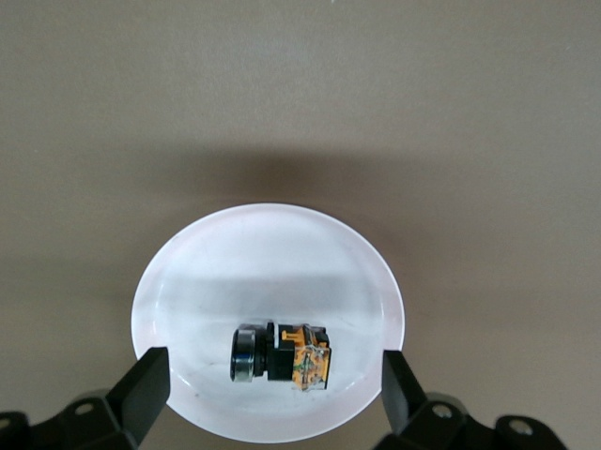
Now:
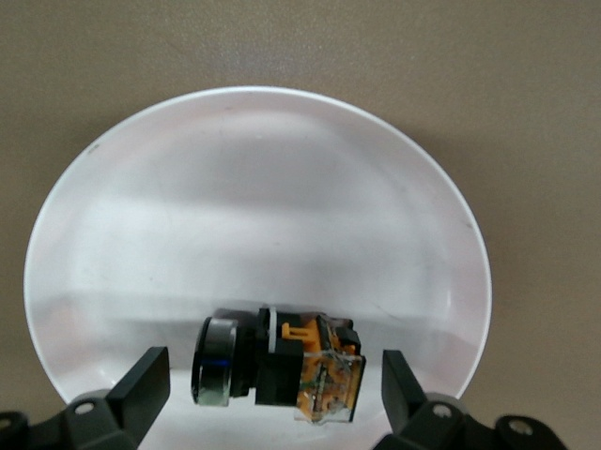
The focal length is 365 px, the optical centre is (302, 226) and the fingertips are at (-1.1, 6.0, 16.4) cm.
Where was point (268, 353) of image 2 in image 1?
[274, 349]
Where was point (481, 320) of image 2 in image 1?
[399, 323]
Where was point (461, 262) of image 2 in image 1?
[386, 290]
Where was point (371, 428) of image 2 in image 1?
[342, 397]
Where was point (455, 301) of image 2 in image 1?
[386, 313]
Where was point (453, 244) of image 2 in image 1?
[381, 280]
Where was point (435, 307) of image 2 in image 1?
[374, 317]
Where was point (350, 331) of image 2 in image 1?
[324, 334]
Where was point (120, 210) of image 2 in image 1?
[183, 268]
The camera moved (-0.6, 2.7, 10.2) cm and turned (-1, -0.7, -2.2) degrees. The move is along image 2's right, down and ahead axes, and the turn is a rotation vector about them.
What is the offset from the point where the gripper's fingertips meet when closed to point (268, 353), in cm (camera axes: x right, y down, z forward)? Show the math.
Same point in image 1: (274, 349)
Lens distortion: small, but the point shifts too little to triangulate reliably
Depth by eye ~ 13.9 cm
Right of the camera = (x - centre x) * depth / focal length = (268 - 302) * 13.9 / 365 = -1.3 cm
Down from the camera = (y - centre y) * depth / focal length = (353 - 226) * 13.9 / 365 = 4.8 cm
Offset = (right, down, depth) - fingertips = (-1.3, 4.8, 13.9) - (-1.1, 6.0, 16.4) = (-0.2, -1.2, -2.5) cm
Would the fingertips close on that exact spot? maybe
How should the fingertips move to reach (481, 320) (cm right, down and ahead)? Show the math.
Same point in image 1: (399, 323)
Lens distortion: small
With the camera's turn undone = (399, 323) rotated by (1, 0.7, 2.2) degrees = (400, 320)
Parallax in x = 400 - 481 = -81 px
Pixels from centre = 400 - 302 = 98 px
Depth = (focal length * move right - pixels from centre * move ahead) / parallax = (365 * (-0.6) - 98 * 10.2) / (-81) = (-219 - 999.6) / (-81) = -1218.6 / (-81) = 15.0 cm
Right of the camera = (x - centre x) * depth / focal length = (481 - 302) * 15.0 / 365 = 7.4 cm
Down from the camera = (y - centre y) * depth / focal length = (320 - 226) * 15.0 / 365 = 3.9 cm
Offset = (right, down, depth) - fingertips = (7.4, 3.9, 15.0) - (-1.1, 6.0, 16.4) = (8.5, -2.1, -1.4) cm
Would the fingertips close on that exact spot? no
